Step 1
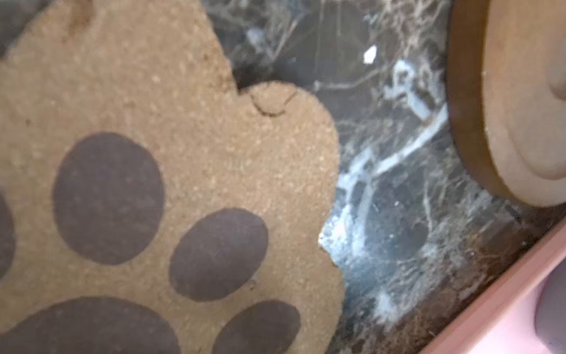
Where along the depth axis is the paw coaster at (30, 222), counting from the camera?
Approximately 0.062 m.

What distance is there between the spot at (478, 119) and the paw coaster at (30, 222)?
Approximately 0.115 m.

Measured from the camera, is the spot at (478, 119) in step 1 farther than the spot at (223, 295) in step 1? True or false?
True.

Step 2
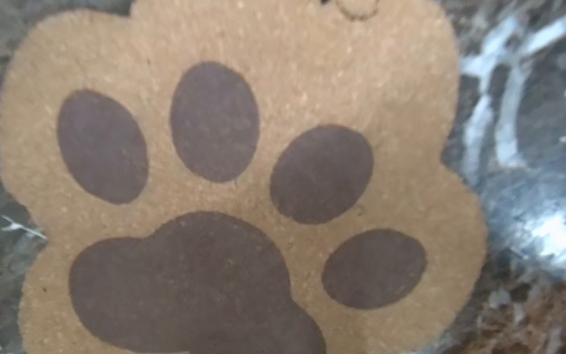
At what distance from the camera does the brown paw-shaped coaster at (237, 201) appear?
Approximately 0.087 m.

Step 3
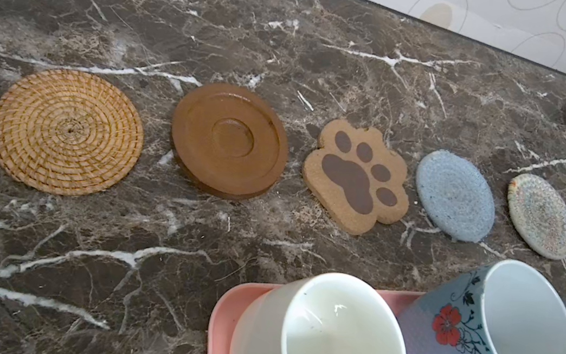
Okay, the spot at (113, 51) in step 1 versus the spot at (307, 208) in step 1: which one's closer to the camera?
The spot at (113, 51) in step 1.

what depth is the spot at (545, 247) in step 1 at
Approximately 0.150 m.

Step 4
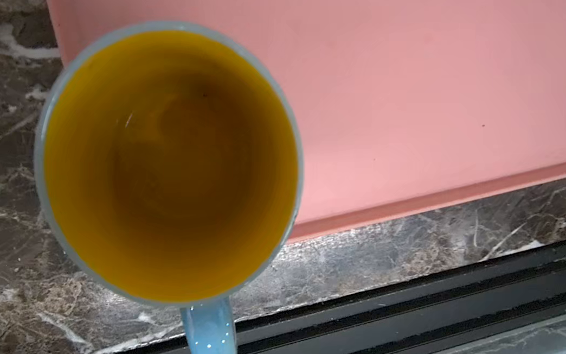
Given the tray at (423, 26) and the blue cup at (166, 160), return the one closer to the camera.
The blue cup.

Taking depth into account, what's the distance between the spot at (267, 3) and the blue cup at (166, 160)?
Approximately 0.107 m.

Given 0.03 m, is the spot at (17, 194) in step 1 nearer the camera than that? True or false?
False.

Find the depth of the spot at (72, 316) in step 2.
Approximately 0.092 m.

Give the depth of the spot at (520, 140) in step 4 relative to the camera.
Approximately 0.284 m.

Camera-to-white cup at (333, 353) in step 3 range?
Approximately 0.279 m.

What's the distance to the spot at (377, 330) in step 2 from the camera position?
Approximately 0.097 m.

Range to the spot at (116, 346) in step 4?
Approximately 0.231 m.

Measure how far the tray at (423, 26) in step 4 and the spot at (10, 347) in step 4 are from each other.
Approximately 0.330 m.

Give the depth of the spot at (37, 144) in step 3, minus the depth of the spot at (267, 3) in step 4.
0.035 m.

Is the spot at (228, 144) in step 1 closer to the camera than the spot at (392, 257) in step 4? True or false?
True.

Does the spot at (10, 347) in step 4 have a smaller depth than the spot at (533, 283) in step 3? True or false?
True.

